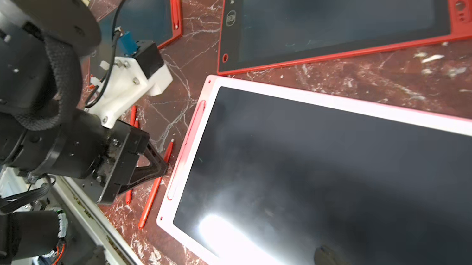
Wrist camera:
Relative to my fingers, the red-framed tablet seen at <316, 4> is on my right.
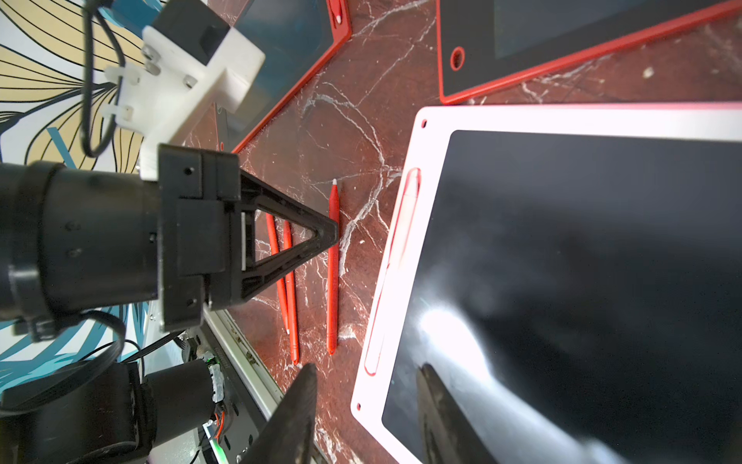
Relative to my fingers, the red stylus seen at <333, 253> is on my left.
